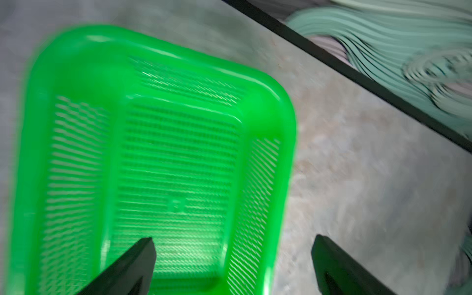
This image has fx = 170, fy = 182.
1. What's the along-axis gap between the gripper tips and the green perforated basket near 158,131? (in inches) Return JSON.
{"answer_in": 6.5}
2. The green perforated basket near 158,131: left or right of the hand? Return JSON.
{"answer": "left"}
